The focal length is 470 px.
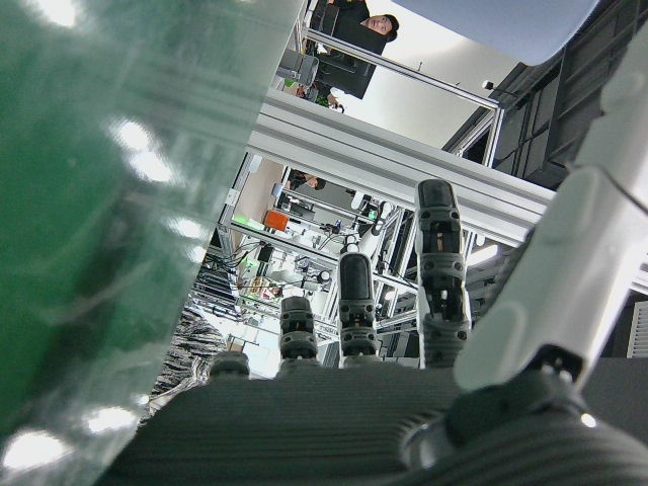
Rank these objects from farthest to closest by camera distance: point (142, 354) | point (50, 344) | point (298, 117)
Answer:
point (298, 117)
point (142, 354)
point (50, 344)

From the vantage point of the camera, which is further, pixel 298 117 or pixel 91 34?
pixel 298 117

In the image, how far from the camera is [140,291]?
131 mm

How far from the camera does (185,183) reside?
140mm

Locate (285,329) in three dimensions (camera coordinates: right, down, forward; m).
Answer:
(-0.018, 0.038, 0.212)

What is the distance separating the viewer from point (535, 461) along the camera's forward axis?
62 millimetres

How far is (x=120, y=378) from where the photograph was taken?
144mm

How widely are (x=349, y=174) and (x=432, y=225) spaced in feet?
0.833

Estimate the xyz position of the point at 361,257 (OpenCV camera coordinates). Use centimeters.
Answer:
(1.9, 0.6, 25.2)

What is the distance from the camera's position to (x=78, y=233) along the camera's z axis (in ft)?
0.263

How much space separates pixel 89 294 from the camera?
0.096 meters

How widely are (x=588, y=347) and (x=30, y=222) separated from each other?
0.083 m

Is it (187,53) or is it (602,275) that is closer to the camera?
(602,275)

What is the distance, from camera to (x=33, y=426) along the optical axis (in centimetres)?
9.1

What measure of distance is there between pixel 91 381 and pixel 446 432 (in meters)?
0.088

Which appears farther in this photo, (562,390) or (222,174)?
(222,174)

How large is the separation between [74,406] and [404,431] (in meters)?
0.080

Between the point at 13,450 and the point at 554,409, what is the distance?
0.093 metres

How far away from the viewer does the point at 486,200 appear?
46.0 centimetres

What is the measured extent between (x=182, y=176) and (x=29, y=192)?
0.239ft

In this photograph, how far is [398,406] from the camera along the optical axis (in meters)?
0.083

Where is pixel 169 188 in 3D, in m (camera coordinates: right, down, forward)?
(-0.041, -0.015, 0.125)

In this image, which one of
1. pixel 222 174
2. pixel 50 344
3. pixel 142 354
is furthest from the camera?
pixel 222 174
